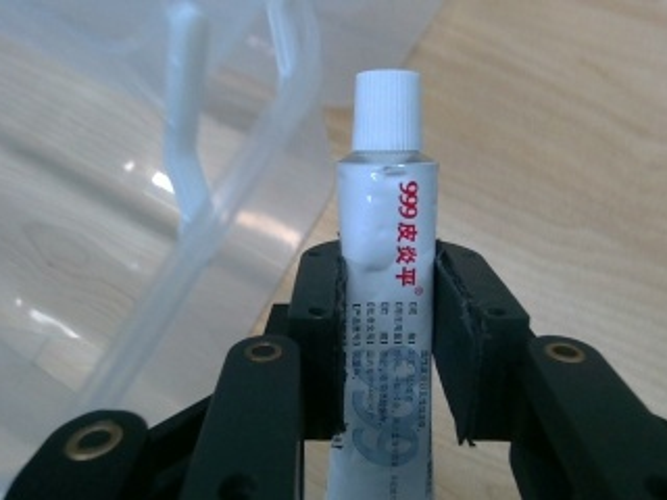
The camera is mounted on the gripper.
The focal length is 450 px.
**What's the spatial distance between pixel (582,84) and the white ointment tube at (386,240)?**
22.1 cm

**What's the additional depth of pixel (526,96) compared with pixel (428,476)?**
15.1 cm

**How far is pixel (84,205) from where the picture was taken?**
26.1 cm

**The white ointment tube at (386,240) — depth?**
9.0 cm

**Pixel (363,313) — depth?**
9.2 cm

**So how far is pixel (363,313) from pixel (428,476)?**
3.9 cm

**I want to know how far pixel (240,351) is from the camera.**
7.2 cm

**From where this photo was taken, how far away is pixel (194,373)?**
22.5 cm

